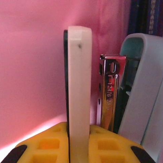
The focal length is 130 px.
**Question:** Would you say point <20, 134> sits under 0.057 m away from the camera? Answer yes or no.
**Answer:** no

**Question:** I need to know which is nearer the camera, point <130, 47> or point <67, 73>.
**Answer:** point <67, 73>

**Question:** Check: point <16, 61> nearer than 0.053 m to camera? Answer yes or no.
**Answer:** no

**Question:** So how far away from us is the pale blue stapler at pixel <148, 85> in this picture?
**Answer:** about 0.069 m

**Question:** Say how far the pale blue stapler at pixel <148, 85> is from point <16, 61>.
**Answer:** about 0.093 m

